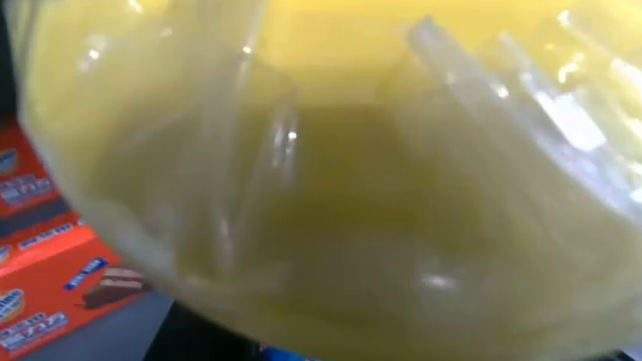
The image puts the spot at pixel <45, 243> at a depth of 283 millimeters.
The image puts the spot at pixel <9, 180> at a depth of 409 millimeters.
The image puts the spot at pixel <31, 250> at a depth of 278 millimeters.
The image puts the spot at pixel <51, 201> at a depth of 446 millimeters.
The image puts the spot at pixel <33, 307> at a depth of 293 millimeters.
The image puts the spot at pixel <103, 319> at a depth of 347 millimeters.
